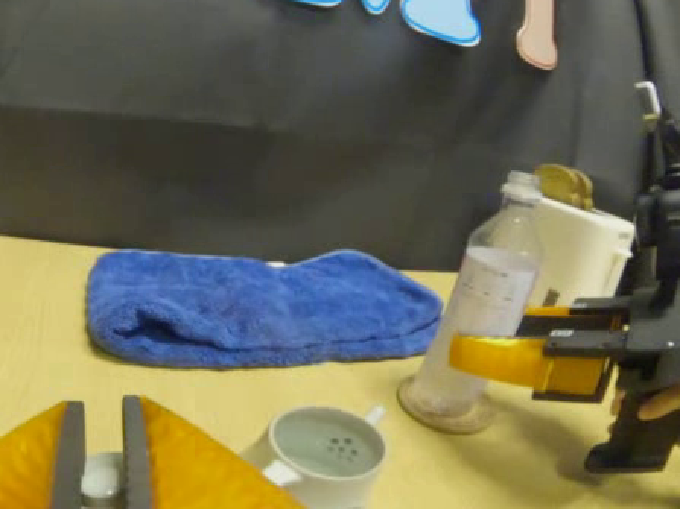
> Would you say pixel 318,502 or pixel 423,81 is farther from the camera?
Pixel 423,81
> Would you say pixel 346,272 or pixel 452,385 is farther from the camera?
Pixel 346,272
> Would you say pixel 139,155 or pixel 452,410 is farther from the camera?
Pixel 139,155
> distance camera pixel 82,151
Roughly 501 mm
